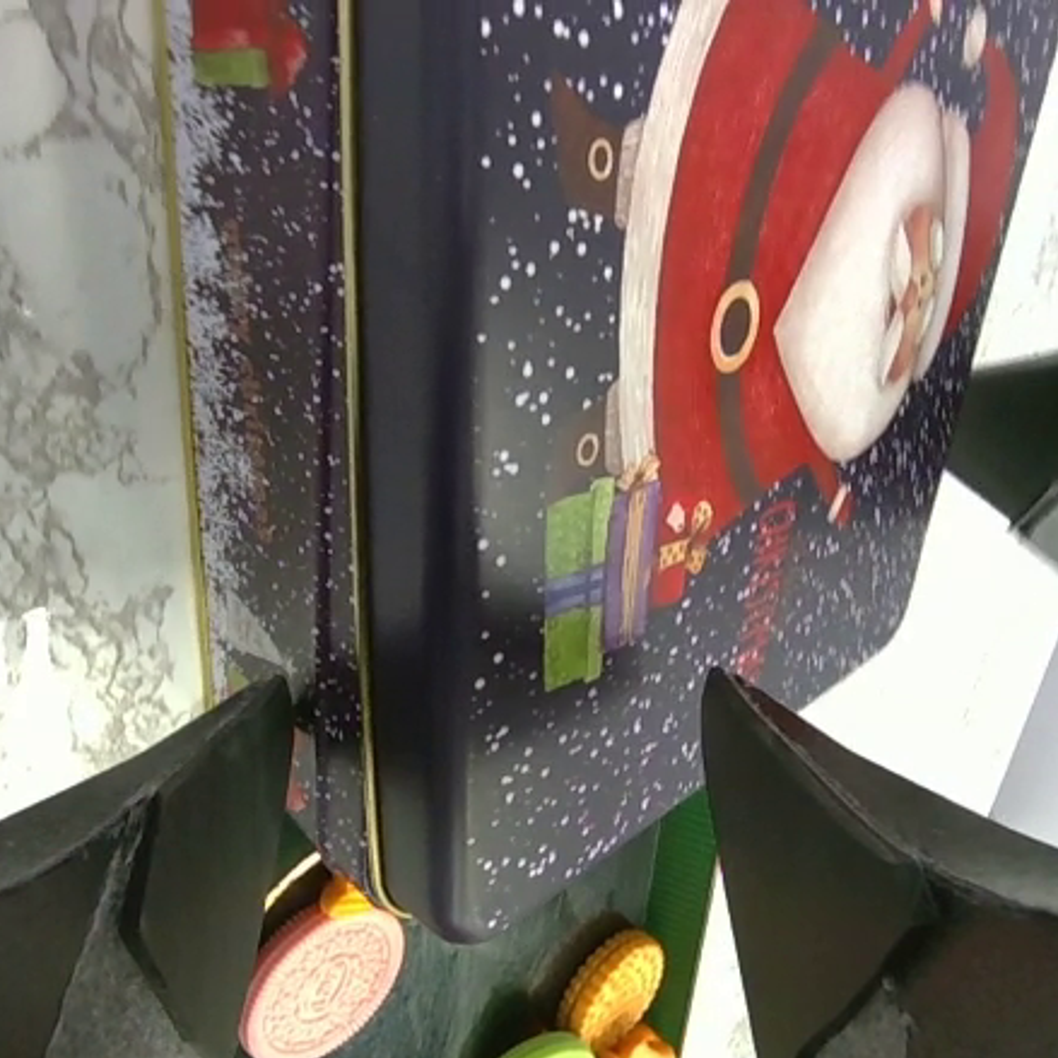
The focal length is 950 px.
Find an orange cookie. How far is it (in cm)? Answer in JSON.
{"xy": [615, 986], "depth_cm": 32.6}
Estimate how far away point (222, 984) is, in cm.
11.2
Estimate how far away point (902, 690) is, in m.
0.472
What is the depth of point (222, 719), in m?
0.122
